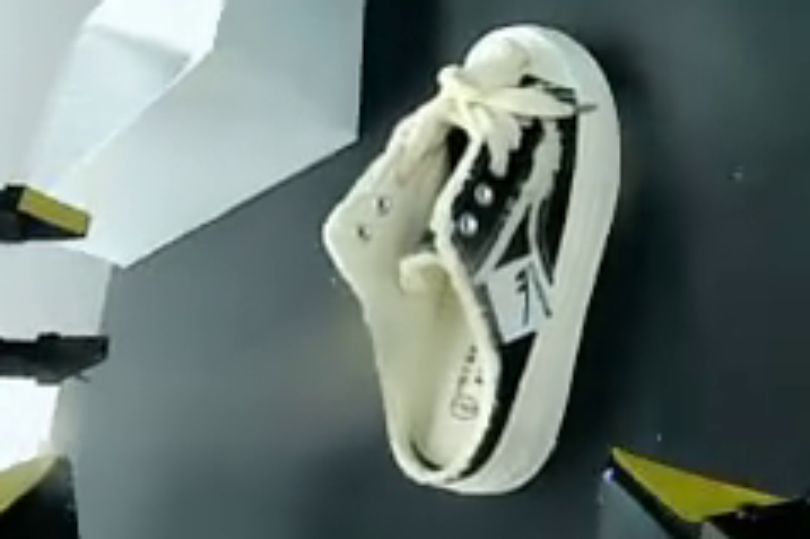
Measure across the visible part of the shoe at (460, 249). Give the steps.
Physical size ≈ 13.7 cm
Opposite edges: (330, 217), (593, 283)
Size in pixels = √((593 - 330)² + (283 - 217)²) = 271 px
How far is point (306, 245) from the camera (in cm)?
54.8
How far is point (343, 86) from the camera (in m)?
0.565
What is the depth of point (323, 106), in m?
0.539
